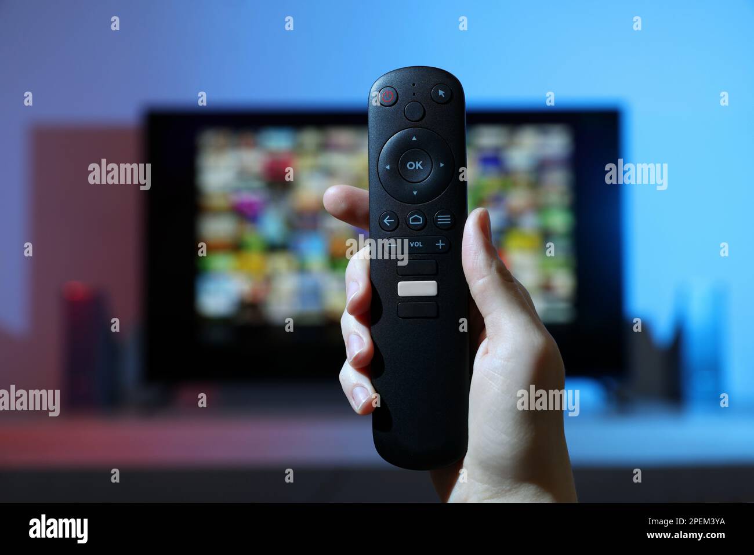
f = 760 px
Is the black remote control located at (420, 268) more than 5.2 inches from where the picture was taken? yes
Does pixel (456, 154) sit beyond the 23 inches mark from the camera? no
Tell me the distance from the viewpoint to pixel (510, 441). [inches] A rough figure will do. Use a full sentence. The depth of pixel (510, 441) is 12 inches.
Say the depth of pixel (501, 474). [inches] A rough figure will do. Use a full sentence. Measured from the camera, pixel (501, 474) is 12 inches away.
